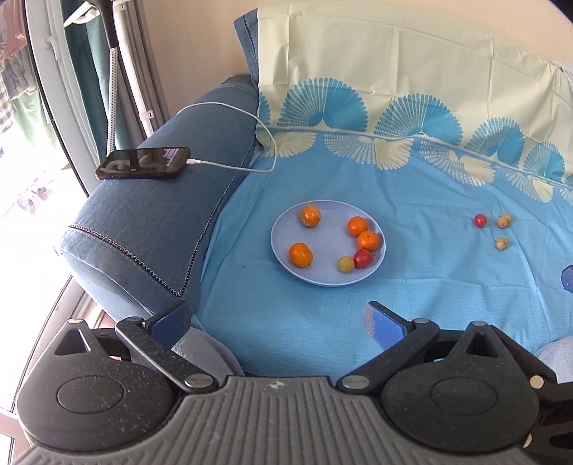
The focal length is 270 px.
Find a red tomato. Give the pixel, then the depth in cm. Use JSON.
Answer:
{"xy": [363, 258], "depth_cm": 41.6}

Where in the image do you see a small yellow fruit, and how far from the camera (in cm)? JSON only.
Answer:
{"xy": [346, 265], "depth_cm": 41.3}

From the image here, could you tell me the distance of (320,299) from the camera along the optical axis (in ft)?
1.289

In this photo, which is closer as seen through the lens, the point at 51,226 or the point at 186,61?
the point at 186,61

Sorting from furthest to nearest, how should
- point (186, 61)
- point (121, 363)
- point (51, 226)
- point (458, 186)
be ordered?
point (51, 226) → point (186, 61) → point (458, 186) → point (121, 363)

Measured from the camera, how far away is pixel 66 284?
84.9 centimetres

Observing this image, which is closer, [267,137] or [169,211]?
[169,211]

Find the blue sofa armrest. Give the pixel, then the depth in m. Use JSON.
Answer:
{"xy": [150, 229], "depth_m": 0.328}

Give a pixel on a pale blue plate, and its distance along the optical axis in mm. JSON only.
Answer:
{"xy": [282, 233], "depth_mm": 473}

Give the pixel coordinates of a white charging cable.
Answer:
(251, 113)

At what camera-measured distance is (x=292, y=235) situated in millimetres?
476

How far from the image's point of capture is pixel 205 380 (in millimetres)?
62

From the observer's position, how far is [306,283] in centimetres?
41.2

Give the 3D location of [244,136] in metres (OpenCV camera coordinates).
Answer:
(-0.087, -0.256, 0.620)

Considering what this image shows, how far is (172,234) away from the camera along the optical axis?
1.172 ft

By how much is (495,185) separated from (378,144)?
1.227 feet

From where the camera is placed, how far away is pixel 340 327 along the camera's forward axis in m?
0.359

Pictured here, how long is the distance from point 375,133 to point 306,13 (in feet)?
1.355

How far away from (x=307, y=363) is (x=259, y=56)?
0.762 meters

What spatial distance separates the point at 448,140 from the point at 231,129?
601 millimetres

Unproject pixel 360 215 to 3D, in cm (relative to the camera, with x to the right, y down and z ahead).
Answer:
(15.4, -4.7, 49.2)

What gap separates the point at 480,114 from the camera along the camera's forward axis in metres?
0.562

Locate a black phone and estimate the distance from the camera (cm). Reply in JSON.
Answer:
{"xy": [143, 162], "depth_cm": 37.9}
